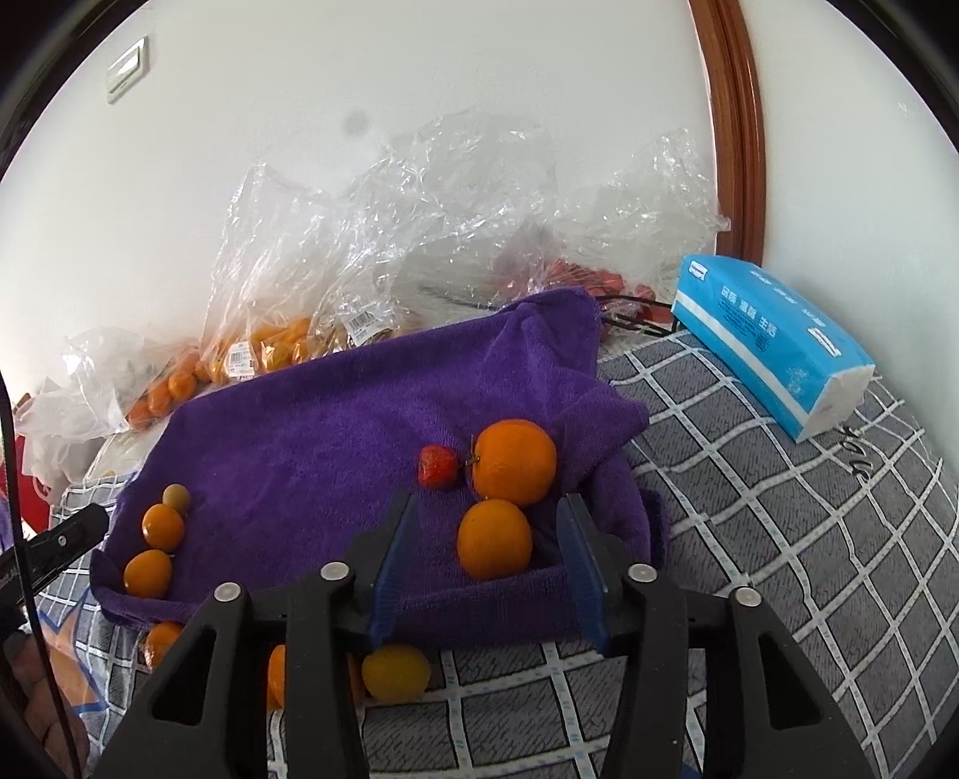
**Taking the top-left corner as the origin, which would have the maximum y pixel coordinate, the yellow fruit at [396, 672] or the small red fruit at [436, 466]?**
The yellow fruit

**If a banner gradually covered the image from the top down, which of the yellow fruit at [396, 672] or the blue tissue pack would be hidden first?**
The blue tissue pack

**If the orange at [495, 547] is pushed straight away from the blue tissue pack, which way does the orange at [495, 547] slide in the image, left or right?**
Left

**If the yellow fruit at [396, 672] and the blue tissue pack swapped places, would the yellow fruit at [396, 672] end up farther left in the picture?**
No

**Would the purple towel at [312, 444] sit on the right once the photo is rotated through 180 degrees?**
Yes

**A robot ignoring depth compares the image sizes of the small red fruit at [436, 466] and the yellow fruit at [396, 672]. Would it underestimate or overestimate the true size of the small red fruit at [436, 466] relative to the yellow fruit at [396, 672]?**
Underestimate

